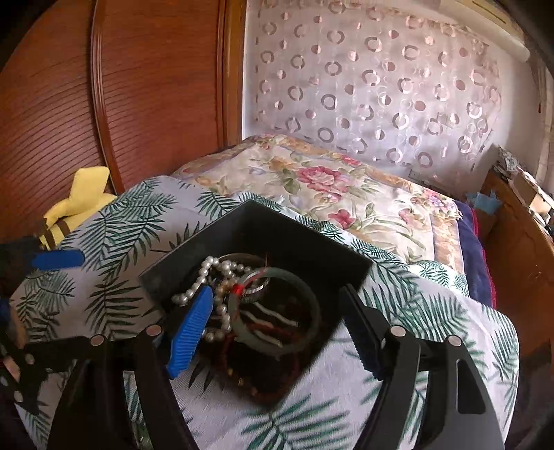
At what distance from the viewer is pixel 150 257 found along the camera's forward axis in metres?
0.21

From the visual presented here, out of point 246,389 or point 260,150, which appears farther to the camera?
point 260,150

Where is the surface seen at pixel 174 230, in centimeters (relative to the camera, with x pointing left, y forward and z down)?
(12.8, 24.8, -0.4)

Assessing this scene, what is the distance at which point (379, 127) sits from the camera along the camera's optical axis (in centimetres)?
148.9

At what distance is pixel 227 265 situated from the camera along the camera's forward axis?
178 mm

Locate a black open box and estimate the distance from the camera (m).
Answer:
(249, 221), 0.201 m

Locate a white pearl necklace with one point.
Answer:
[207, 277]

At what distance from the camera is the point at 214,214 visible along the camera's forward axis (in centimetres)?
27.3

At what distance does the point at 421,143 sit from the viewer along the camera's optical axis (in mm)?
1371

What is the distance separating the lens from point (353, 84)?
4.478 feet

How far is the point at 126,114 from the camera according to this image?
59.2cm

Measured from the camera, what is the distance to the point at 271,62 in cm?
152.2

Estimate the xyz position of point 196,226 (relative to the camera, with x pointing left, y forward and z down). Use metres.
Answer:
(0.100, 0.255, -0.009)

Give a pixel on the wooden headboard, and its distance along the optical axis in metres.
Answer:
(138, 86), 0.570 metres

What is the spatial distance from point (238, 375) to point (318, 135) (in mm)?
2001

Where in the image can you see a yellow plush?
(86,193)

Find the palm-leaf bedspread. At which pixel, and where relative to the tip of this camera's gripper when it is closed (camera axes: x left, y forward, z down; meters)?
[121,242], offset (0.204, 0.097, -0.024)

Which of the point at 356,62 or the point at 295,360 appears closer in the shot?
the point at 295,360

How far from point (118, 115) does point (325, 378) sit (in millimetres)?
961

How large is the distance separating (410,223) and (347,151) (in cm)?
123.8

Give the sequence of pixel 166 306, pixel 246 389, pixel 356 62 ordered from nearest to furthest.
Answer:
1. pixel 246 389
2. pixel 166 306
3. pixel 356 62

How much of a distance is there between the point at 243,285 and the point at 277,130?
209.2cm

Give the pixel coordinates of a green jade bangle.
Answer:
(313, 305)
